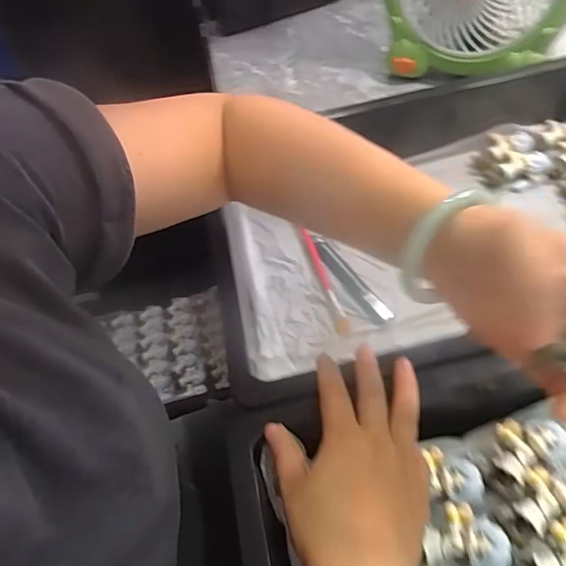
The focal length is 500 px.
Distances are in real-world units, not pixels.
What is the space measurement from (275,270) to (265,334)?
0.079 m

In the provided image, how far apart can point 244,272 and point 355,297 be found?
0.110m

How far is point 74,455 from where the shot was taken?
242mm

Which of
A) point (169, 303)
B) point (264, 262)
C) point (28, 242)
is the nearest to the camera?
point (28, 242)

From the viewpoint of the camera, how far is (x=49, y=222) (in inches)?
9.84

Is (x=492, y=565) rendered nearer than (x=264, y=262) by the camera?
Yes

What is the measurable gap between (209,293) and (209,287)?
0.041 feet

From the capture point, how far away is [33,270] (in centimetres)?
24.2

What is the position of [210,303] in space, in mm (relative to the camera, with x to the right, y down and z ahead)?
(-162, 47, 1108)

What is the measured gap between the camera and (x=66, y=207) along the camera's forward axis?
275 millimetres

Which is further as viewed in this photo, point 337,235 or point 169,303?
point 169,303

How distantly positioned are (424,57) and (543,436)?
0.520 m

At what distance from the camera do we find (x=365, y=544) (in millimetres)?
233

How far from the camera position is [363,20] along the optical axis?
2.652 feet

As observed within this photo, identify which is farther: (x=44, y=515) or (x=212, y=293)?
(x=212, y=293)

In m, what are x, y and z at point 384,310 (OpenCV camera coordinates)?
(0.095, 0.026, 0.464)

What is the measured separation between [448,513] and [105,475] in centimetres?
20.9

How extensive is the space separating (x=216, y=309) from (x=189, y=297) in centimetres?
6.6

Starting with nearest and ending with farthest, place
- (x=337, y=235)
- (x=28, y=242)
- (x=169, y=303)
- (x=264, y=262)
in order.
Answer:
(x=28, y=242)
(x=337, y=235)
(x=264, y=262)
(x=169, y=303)

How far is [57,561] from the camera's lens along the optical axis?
8.71 inches

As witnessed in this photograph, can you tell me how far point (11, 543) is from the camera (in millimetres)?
203

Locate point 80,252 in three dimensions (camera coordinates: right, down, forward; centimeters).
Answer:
(-12.0, -1.8, 29.4)

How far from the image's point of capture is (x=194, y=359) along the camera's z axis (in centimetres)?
100.7
